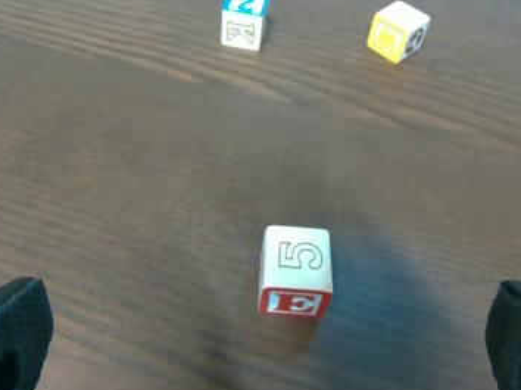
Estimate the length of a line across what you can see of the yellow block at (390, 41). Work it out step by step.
Real size ≈ 2.8 cm
Edge pixels: (371, 29), (403, 50)
Apparent size = √((403 − 371)² + (50 − 29)²) = 38 px
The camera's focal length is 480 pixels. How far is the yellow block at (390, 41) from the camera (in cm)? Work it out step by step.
Distance = focal length × real size ÷ apparent size = 480 × 2.8 ÷ 38 = 35.4 cm
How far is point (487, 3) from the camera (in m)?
0.428
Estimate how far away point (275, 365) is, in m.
0.207
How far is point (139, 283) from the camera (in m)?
0.225
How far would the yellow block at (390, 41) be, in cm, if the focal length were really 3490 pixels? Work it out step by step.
Distance = focal length × real size ÷ apparent size = 3490 × 2.8 ÷ 38 = 257.2 cm
